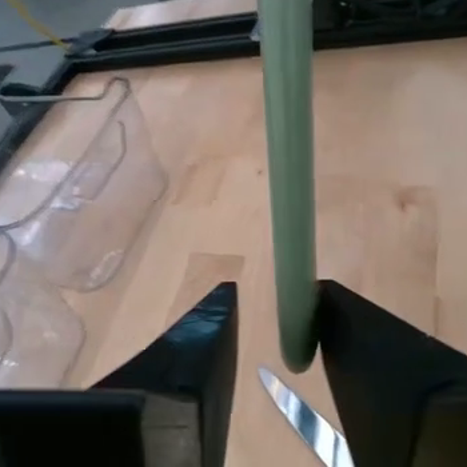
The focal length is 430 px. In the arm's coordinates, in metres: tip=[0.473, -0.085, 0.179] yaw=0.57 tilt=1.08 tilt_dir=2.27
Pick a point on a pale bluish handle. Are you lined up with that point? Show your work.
Pale bluish handle: at (291, 15)
Spot straight below the gripper: below the picture
Gap right in the picture ≈ 0.015 m
Gap up in the picture ≈ 0.016 m
Picture right, in the arm's axes = (cos(yaw), sin(yaw)) = (cos(0.57), sin(0.57)) = (0.842, 0.540)
Picture up, in the arm's axes = (-sin(yaw), cos(yaw)) = (-0.540, 0.842)
Move = gap right * picture right + gap up * picture up = 0.015 * (0.842, 0.540) + 0.016 * (-0.540, 0.842) = (0.004, 0.022) m
New position = tip + move = (0.473, -0.085) + (0.004, 0.022) = (0.477, -0.063) m
Length of the move = sqrt(0.004^2 + 0.022^2) = 0.022 m
Lined up (within 0.02 m)? 0.022 >= 0.02, so no
